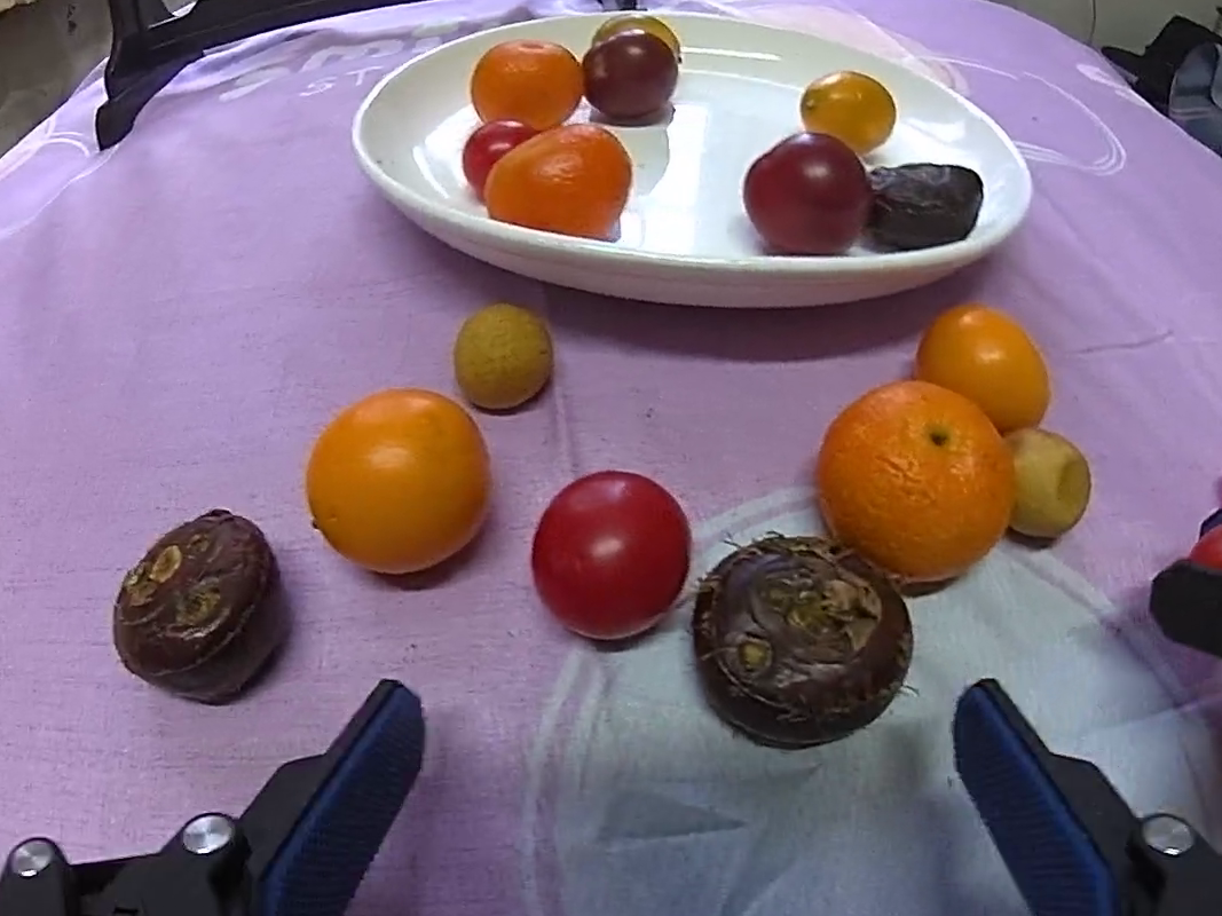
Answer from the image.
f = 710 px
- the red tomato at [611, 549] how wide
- 29 mm.
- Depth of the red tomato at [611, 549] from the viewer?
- 125 mm.
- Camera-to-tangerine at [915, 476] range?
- 133 mm.
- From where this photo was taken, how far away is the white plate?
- 280 mm.
